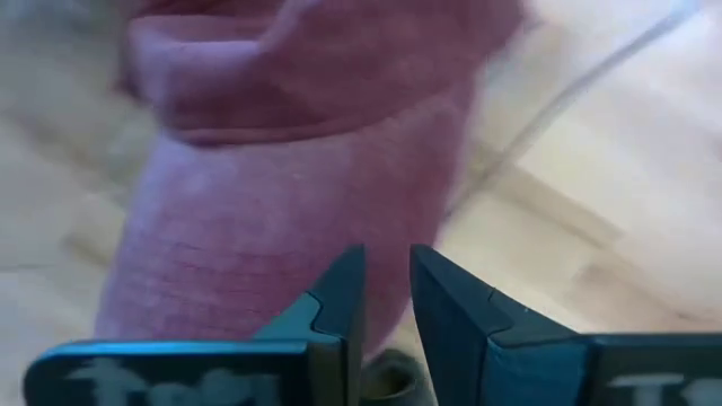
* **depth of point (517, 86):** 195 millimeters
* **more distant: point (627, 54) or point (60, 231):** point (60, 231)
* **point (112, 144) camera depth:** 214 millimeters
